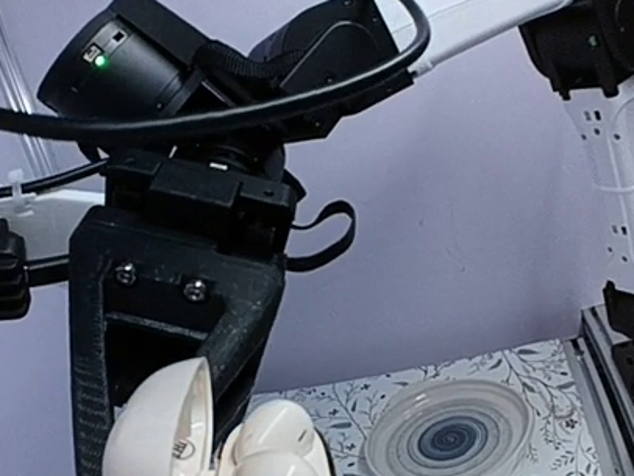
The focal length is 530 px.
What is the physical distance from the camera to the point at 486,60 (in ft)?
2.039

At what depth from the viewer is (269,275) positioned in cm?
15.8

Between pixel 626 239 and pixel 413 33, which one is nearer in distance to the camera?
pixel 413 33

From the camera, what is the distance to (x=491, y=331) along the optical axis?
742 millimetres

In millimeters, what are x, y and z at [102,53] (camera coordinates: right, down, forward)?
(-95, -85, 218)

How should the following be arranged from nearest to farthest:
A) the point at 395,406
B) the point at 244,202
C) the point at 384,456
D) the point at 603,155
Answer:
the point at 244,202 < the point at 603,155 < the point at 384,456 < the point at 395,406

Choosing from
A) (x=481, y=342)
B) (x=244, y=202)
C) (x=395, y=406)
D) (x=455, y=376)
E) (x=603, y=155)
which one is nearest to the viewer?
(x=244, y=202)

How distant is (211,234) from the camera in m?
0.165

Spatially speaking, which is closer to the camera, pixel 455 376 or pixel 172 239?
pixel 172 239

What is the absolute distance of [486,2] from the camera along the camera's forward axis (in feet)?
0.963

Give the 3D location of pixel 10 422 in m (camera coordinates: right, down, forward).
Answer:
(-0.420, 0.250, 0.615)

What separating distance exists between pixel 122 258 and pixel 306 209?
1.951 feet

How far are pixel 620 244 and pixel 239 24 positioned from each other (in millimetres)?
526

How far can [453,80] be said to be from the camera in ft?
2.098

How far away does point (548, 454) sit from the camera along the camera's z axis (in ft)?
1.555

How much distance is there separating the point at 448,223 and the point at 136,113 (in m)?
0.545

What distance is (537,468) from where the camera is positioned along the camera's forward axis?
462 millimetres

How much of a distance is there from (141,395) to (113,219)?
0.280ft

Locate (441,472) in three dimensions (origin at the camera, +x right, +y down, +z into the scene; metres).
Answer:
(0.130, 0.236, 0.497)

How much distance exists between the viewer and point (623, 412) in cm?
48.5

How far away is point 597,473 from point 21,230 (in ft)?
1.652

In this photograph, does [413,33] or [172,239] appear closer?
[172,239]

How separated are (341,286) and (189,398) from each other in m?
0.682
